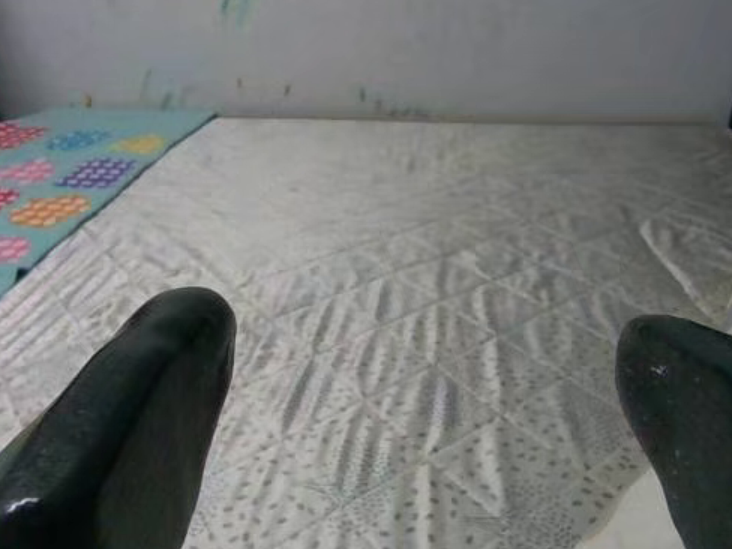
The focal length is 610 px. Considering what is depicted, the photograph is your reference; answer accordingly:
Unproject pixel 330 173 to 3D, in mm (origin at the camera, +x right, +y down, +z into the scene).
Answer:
(-66, -192, 1174)

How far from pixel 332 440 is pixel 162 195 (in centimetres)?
68.6

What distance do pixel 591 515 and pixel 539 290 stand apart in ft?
1.164

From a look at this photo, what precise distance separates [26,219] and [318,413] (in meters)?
0.704

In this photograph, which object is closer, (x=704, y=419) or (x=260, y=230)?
(x=704, y=419)

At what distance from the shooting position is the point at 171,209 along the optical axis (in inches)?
41.55

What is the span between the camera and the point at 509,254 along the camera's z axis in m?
0.886

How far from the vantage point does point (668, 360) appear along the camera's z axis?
8.5cm

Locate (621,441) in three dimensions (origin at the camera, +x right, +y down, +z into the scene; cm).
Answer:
(24.3, 15.9, 56.6)

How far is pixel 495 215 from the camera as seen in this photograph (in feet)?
3.274

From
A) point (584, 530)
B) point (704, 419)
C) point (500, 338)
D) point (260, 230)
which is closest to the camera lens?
point (704, 419)

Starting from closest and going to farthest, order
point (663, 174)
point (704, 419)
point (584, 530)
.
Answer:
point (704, 419)
point (584, 530)
point (663, 174)

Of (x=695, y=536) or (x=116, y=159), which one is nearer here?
(x=695, y=536)

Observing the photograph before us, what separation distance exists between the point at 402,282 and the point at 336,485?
345mm

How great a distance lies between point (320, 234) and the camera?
0.952 m

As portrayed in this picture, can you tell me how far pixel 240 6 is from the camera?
1.406m

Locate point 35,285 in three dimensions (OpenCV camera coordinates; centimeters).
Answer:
(-45.3, 1.6, 85.1)

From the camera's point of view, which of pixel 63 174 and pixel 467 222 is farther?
pixel 63 174

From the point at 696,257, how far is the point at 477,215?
1.086 ft

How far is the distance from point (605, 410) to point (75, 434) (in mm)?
616

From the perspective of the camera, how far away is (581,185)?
1.095 meters

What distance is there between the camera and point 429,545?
0.477 meters

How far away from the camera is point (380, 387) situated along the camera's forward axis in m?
0.641
